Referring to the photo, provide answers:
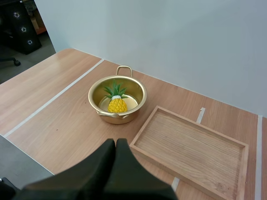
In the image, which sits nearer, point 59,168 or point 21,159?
point 59,168

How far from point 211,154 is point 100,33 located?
0.559 metres

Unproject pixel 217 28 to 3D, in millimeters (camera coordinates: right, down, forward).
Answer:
(211, -186, 410)

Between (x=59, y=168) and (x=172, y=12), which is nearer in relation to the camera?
(x=59, y=168)

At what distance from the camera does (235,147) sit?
0.419 metres

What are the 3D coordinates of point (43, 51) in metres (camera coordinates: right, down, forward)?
(-1.220, -0.671, 2.145)

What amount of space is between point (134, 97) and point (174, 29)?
236 mm

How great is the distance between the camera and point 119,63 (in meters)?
0.681

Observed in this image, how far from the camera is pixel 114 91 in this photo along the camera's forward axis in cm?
48.5

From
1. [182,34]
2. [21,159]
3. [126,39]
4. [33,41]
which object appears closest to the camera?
[182,34]

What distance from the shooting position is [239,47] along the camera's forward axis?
414mm

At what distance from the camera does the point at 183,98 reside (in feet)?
1.810

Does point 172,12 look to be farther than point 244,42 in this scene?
Yes

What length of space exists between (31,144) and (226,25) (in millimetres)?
584

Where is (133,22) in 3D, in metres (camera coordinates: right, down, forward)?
(-0.005, -0.255, 0.523)

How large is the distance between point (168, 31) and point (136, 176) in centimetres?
49.0

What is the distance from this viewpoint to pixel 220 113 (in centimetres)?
51.0

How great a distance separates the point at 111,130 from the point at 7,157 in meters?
1.165

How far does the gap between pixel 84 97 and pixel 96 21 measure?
28.7 cm

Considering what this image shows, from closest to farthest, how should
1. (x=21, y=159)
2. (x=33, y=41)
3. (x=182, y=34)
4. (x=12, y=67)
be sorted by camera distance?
(x=182, y=34) → (x=21, y=159) → (x=12, y=67) → (x=33, y=41)

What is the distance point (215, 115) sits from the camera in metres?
0.506

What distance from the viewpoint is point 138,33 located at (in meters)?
0.538

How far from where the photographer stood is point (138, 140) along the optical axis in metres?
0.430
